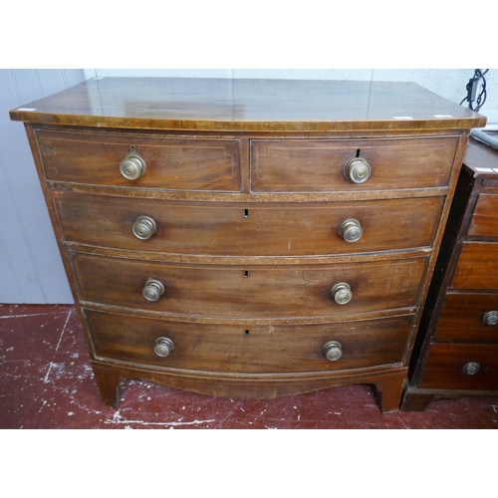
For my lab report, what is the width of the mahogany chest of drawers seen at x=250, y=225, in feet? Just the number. 3.1
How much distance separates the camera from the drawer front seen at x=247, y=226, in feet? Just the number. 5.2
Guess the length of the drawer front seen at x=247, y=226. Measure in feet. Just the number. 3.0
